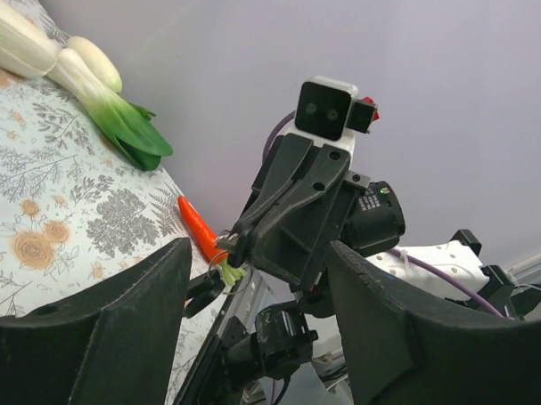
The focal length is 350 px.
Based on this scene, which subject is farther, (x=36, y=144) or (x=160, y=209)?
(x=160, y=209)

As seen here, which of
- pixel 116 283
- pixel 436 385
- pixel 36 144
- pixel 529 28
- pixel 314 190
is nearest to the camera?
pixel 436 385

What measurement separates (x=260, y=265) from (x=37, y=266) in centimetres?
29.6

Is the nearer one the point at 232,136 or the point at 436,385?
the point at 436,385

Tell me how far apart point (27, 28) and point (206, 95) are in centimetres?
31.4

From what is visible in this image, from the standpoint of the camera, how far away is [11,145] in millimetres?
415

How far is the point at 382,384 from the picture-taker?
0.267 feet

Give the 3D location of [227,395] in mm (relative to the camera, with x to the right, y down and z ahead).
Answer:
(-59, 269, 478)

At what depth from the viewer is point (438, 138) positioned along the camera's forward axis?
2.182ft

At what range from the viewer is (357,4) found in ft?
2.051

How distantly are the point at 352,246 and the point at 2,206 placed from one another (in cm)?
36.5

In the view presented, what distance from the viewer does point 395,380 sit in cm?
7.4

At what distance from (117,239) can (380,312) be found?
1.524 ft

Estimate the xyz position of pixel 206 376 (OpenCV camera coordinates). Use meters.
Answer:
(-0.086, 0.233, 0.462)

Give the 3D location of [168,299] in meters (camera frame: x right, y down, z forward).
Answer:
(-0.034, 0.033, 0.116)

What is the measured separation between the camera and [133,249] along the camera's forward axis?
496 mm

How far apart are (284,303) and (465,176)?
44.3 cm

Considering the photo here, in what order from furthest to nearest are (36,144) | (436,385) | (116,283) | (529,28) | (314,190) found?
(529,28), (36,144), (314,190), (116,283), (436,385)

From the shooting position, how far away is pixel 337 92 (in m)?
0.265

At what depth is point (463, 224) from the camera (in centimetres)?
69.7

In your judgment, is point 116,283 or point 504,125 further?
point 504,125

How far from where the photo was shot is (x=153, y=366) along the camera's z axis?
101 millimetres

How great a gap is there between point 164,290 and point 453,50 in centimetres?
68.9
